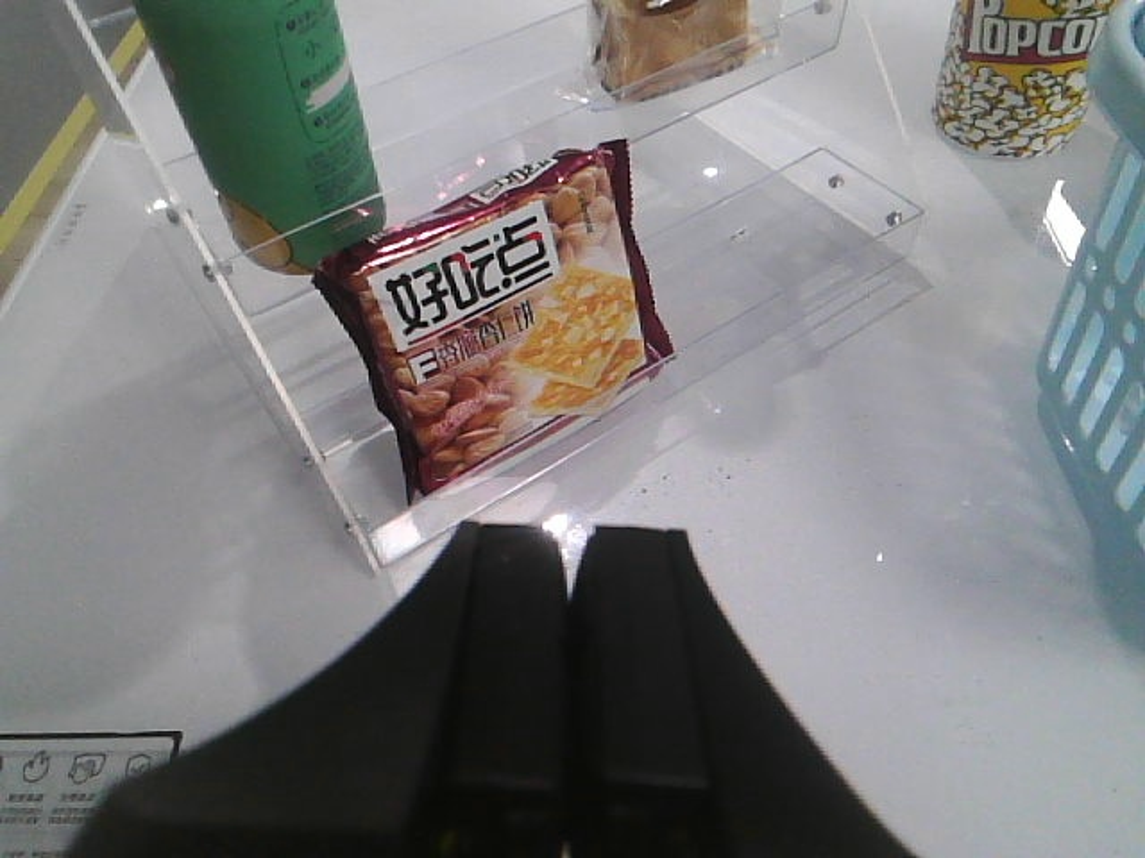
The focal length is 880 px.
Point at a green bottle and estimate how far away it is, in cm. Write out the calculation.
Pixel: (256, 70)
Edge pixels: (196, 146), (354, 81)
Apparent span = √((354 - 196)² + (146 - 81)²) = 171 px
Actual span ≈ 6.3 cm
Depth = focal length · actual span / apparent span = 880 · 6.3 / 171 = 32.4 cm
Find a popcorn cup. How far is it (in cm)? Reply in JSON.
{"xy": [1011, 99], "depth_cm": 52.8}
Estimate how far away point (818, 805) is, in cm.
7.0
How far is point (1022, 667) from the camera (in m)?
0.35
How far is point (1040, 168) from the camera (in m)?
0.55
